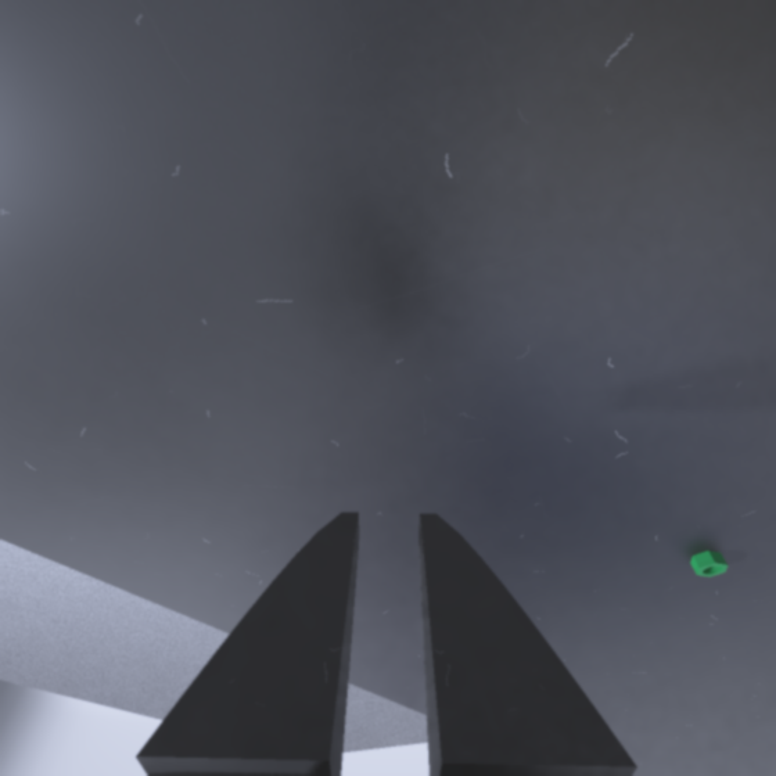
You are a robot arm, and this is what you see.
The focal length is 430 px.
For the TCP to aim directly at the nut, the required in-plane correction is 15.8 cm to the right and 8.7 cm down.
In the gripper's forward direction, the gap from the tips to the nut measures 5.7 cm.
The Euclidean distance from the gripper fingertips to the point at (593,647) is 27.9 cm.
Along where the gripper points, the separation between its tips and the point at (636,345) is 3.9 cm.
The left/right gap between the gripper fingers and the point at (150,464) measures 10.0 cm to the left.
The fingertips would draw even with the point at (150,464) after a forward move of 5.1 cm.
